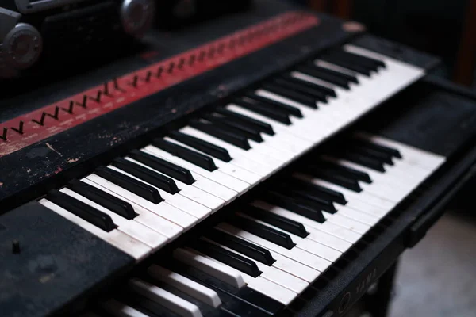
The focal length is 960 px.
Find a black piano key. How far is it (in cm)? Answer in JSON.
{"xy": [227, 257], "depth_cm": 91.2}
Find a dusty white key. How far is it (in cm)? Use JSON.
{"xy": [278, 249], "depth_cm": 93.6}
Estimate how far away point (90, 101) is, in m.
1.024
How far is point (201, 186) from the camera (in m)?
0.933
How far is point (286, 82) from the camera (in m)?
1.150
